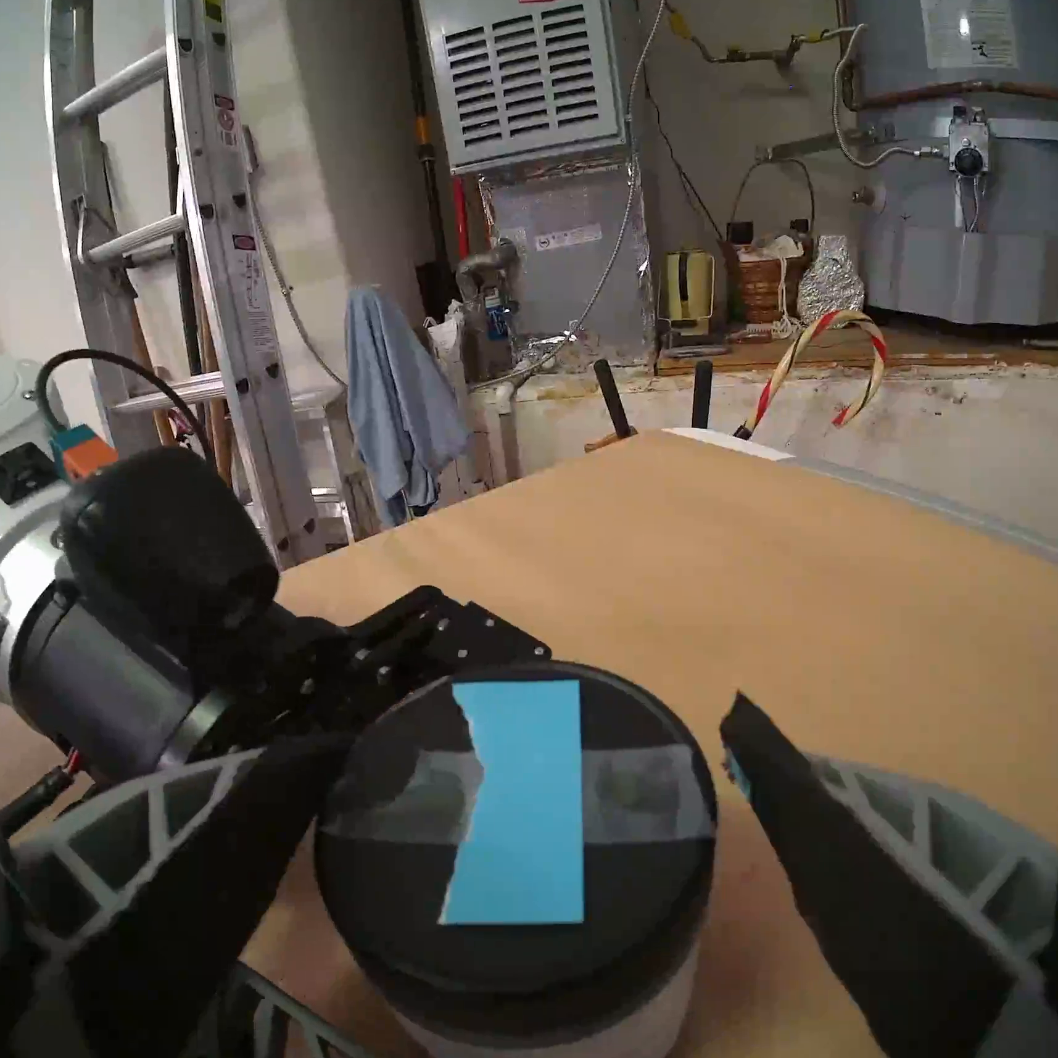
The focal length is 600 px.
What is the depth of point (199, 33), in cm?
82.6
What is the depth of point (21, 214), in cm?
142.6
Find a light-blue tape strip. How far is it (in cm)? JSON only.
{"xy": [518, 856], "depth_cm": 9.1}
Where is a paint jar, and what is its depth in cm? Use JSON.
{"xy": [556, 1018], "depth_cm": 8.4}
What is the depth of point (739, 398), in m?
1.189
